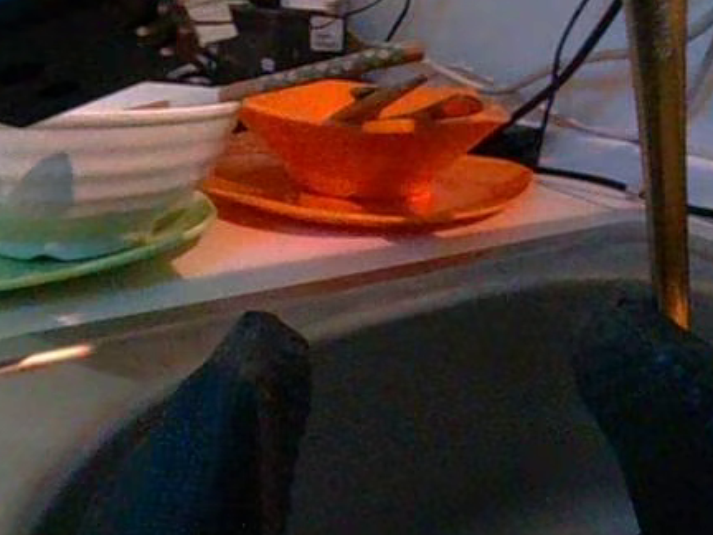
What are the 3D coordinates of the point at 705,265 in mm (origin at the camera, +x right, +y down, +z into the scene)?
(183, -2, 333)

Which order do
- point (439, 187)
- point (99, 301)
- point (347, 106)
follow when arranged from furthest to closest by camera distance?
1. point (439, 187)
2. point (347, 106)
3. point (99, 301)

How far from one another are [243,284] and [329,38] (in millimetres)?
468

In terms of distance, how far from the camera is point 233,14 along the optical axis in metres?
0.699

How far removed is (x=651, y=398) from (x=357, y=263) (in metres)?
0.239

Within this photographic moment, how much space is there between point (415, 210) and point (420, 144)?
41 mm

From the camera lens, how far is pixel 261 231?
34.9cm

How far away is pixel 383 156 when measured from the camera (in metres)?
0.360

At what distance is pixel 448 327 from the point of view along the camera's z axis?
0.946 ft

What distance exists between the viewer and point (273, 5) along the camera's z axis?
0.694 m

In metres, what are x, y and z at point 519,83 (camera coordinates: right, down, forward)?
(0.128, -0.146, 0.517)

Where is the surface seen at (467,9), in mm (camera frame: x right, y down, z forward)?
(96, -224, 570)

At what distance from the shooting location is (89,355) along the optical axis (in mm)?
223

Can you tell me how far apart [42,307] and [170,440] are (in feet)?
0.670

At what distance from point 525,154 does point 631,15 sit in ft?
1.432

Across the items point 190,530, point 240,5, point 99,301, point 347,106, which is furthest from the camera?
point 240,5

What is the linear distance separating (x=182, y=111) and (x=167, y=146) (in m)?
0.014

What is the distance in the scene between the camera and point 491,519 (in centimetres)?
32.2

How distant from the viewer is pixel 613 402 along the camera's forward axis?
9.1 cm

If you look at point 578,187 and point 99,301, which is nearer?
point 99,301

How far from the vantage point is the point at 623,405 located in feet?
0.288

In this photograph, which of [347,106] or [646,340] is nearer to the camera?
[646,340]

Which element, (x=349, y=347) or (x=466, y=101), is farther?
(x=466, y=101)
